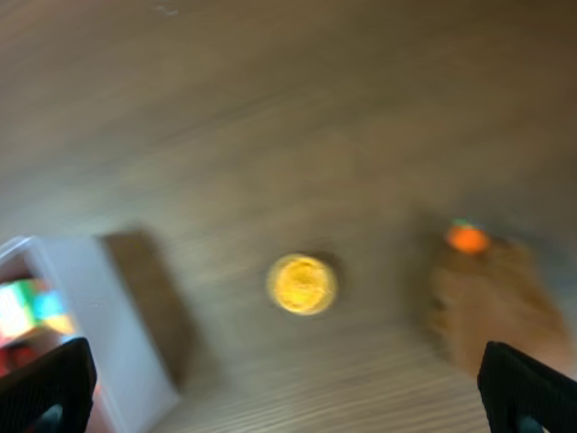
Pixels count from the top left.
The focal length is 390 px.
| the surface at x=408, y=413 depth estimate | 14 in |
| the surface at x=430, y=249 depth (from camera) | 14 in |
| farther from camera (the surface at x=316, y=118 vs the surface at x=120, y=409) | the surface at x=316, y=118 |
| viewer distance to the surface at x=272, y=143 | 15 in |
| Euclidean distance the surface at x=272, y=143 to the surface at x=343, y=154 | 3 in |
| the surface at x=4, y=308 to the surface at x=120, y=409 dist | 6 in |
| camera depth of the surface at x=343, y=154 | 15 in |
| the surface at x=408, y=413 ↔ the surface at x=316, y=118 distance | 11 in |
